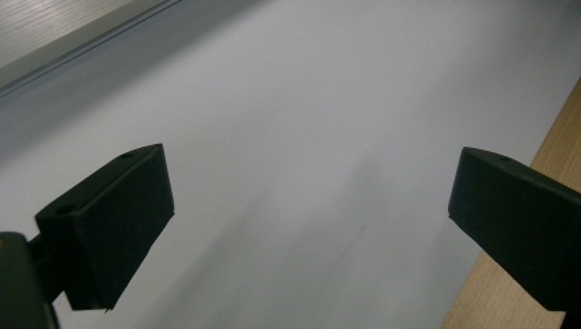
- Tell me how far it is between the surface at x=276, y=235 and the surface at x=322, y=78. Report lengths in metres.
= 0.100
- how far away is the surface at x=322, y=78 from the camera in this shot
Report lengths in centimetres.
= 18.0
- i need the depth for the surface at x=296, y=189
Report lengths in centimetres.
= 14.1
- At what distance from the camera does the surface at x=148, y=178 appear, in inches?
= 2.8
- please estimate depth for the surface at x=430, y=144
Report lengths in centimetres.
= 15.7
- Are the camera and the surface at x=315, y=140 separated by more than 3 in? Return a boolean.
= True
